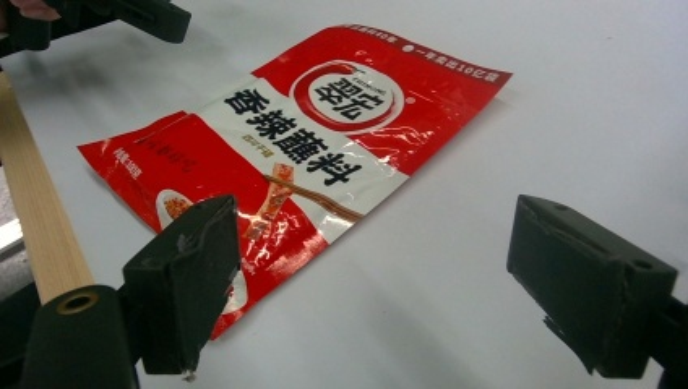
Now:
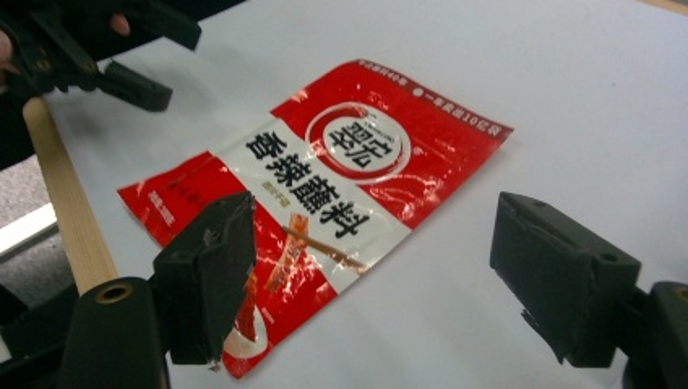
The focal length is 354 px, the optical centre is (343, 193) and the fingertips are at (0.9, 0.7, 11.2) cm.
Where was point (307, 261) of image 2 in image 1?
[293, 209]
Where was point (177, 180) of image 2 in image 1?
[147, 136]
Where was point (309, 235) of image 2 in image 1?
[294, 183]
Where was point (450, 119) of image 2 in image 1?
[443, 70]
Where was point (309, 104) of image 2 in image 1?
[292, 64]
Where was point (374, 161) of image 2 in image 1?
[364, 113]
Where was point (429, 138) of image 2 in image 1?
[422, 89]
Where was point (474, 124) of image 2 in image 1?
[469, 73]
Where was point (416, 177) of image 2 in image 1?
[410, 125]
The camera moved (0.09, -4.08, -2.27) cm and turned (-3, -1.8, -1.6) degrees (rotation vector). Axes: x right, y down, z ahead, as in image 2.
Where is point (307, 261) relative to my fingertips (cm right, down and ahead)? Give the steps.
Match in image 1: (293, 209)
Lens distortion: small
Corrected for the turn = (293, 209) rotated by (3, 1.8, 1.6) degrees = (304, 189)
Shift in y = 189 − 261 = -72 px
Pixels from centre = 189 − 193 = -4 px
Depth = (focal length × move down − pixels from centre × move ahead) ÷ shift = (354 × (-4.08) − (-4) × (-2.27)) ÷ (-72) = (-1444.32 − 9.08) ÷ (-72) = -1453.4 ÷ (-72) = 20.2 cm
Right of the camera = (x − centre x) × depth ÷ focal length = (307 − 343) × 20.2 ÷ 354 = -2.1 cm
Down from the camera = (y − centre y) × depth ÷ focal length = (261 − 193) × 20.2 ÷ 354 = 3.9 cm
Offset = (right, down, depth) − fingertips = (-2.1, 3.9, 20.2) − (0.9, 0.7, 11.2) = (-3.0, 3.2, 9.0) cm
Would the fingertips close on that exact spot? no
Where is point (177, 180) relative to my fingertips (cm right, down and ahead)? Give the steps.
Match in image 1: (147, 136)
Lens distortion: small
Corrected for the turn = (147, 136) rotated by (3, 1.8, 1.6) degrees = (161, 113)
Shift in y = 113 − 180 = -67 px
Pixels from centre = 113 − 193 = -80 px
Depth = (focal length × move down − pixels from centre × move ahead) ÷ shift = (354 × (-4.08) − (-80) × (-2.27)) ÷ (-67) = (-1444.32 − 181.6) ÷ (-67) = -1625.92 ÷ (-67) = 24.3 cm
Right of the camera = (x − centre x) × depth ÷ focal length = (177 − 343) × 24.3 ÷ 354 = -11.4 cm
Down from the camera = (y − centre y) × depth ÷ focal length = (180 − 193) × 24.3 ÷ 354 = -0.9 cm
Offset = (right, down, depth) − fingertips = (-11.4, -0.9, 24.3) − (0.9, 0.7, 11.2) = (-12.3, -1.6, 13.1) cm
Would the fingertips close on that exact spot? no
